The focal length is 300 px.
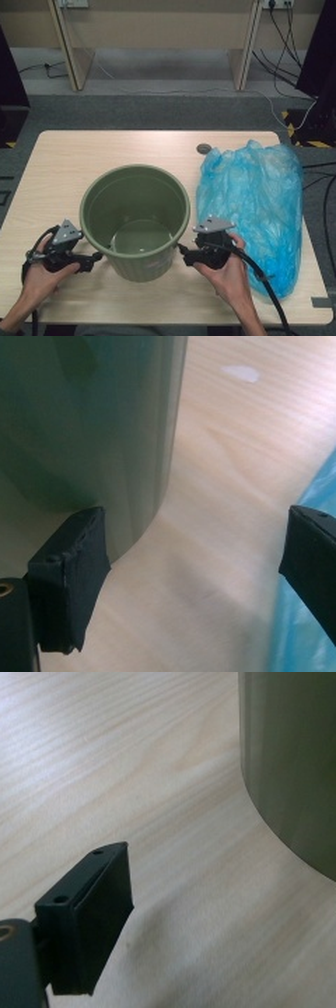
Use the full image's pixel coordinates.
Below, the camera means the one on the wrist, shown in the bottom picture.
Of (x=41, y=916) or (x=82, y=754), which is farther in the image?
(x=82, y=754)

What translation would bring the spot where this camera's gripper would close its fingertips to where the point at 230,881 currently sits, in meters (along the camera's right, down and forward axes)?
(-0.001, 0.010, 0.015)

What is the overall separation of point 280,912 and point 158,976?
52 millimetres

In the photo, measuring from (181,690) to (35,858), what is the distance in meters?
0.135

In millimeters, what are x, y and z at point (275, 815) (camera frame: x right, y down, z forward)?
(46, -11, 126)

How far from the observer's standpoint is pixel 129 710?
192 millimetres

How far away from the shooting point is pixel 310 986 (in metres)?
0.101

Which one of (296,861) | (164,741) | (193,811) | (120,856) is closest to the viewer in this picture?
(120,856)

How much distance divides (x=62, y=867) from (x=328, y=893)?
0.374 ft

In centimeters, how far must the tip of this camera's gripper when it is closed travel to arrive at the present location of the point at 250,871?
1.9

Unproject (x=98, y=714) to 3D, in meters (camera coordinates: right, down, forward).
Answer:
(-0.041, -0.076, 0.193)

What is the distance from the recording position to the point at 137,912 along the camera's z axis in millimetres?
125

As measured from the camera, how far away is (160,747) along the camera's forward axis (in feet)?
0.566

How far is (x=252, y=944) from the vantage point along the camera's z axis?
11.2 centimetres

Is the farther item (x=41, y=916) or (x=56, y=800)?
(x=56, y=800)

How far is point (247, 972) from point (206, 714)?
0.146 m

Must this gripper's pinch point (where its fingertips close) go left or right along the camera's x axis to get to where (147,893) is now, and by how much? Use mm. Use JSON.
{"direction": "left", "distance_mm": 35}

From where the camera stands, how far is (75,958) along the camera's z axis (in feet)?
0.233

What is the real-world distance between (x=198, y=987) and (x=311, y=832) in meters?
0.068

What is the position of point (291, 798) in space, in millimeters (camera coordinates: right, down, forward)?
(46, -15, 107)

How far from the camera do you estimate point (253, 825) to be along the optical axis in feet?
0.455

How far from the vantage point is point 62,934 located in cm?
7.0

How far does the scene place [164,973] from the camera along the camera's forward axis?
112 millimetres

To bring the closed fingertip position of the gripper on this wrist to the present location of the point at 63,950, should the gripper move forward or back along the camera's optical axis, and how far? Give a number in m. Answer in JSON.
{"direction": "back", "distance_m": 0.039}

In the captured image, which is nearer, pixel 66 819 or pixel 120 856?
pixel 120 856

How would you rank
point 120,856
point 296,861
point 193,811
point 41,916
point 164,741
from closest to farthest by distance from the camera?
point 41,916, point 120,856, point 296,861, point 193,811, point 164,741

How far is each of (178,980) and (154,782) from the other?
0.313 feet
